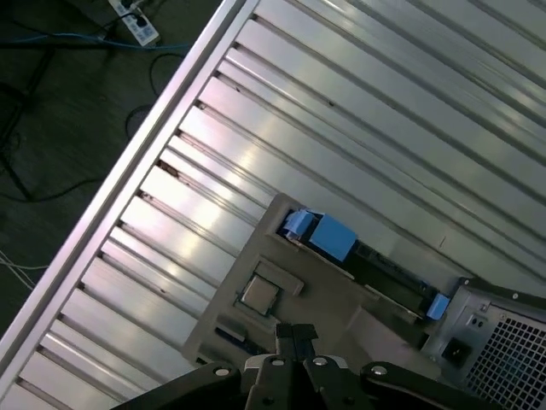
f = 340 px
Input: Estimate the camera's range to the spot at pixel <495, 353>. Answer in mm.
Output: 301 mm
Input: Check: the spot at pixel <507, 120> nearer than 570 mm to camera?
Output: yes
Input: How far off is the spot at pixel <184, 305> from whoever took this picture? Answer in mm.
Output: 375 mm
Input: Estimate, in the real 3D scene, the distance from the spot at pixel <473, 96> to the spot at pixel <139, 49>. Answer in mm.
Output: 1183 mm
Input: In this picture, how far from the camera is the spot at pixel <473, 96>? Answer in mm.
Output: 392 mm
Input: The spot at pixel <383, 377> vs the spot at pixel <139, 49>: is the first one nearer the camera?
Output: yes
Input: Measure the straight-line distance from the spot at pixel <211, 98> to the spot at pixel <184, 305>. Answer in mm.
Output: 233 mm
